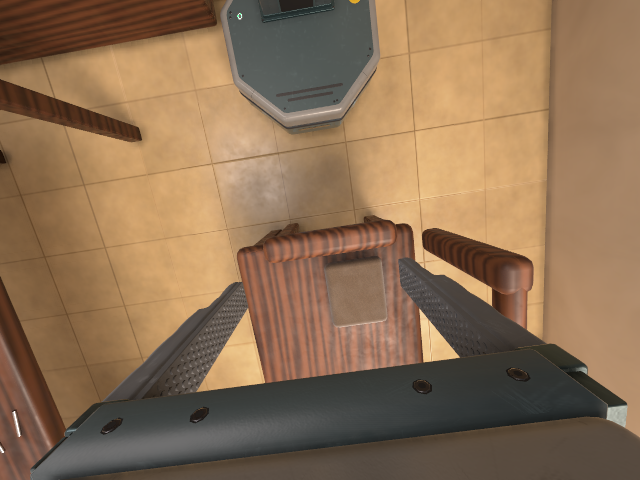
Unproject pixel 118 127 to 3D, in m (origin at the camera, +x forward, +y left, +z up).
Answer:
(1.045, 0.856, 0.478)

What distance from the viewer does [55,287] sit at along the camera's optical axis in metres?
1.336

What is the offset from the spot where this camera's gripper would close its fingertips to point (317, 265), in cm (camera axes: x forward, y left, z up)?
(58.2, 0.9, -4.5)

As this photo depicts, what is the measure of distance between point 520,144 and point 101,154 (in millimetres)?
2031

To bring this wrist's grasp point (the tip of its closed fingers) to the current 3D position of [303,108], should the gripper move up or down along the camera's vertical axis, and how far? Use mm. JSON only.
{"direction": "up", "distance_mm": 527}

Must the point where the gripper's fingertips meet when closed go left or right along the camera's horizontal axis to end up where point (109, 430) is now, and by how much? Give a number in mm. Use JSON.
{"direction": "left", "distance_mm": 56}

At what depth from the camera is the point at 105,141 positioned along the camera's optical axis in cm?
118.7

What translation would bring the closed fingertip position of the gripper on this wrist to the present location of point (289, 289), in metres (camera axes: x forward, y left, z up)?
(0.598, 0.101, -0.125)

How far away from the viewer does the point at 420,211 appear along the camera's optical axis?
1.250 m

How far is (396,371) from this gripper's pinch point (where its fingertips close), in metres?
0.138

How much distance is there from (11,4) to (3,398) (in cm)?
123.3

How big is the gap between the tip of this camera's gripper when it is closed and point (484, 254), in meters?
0.412

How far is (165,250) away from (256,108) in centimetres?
85.5

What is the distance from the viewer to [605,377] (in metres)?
1.080

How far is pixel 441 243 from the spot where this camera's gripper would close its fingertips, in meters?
0.525

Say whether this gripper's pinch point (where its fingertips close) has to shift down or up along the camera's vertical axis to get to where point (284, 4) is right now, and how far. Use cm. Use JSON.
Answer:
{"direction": "up", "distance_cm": 80.9}

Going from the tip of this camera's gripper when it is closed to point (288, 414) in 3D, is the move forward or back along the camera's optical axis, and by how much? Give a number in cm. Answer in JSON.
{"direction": "back", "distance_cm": 14.4}

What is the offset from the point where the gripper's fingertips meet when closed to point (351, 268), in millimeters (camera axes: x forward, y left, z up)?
(542, -94, -50)

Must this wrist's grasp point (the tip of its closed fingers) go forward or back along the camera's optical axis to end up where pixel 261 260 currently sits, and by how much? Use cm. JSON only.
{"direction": "forward", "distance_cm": 57.9}

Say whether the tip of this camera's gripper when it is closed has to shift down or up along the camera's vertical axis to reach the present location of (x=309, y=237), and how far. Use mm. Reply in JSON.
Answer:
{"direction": "up", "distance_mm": 44}
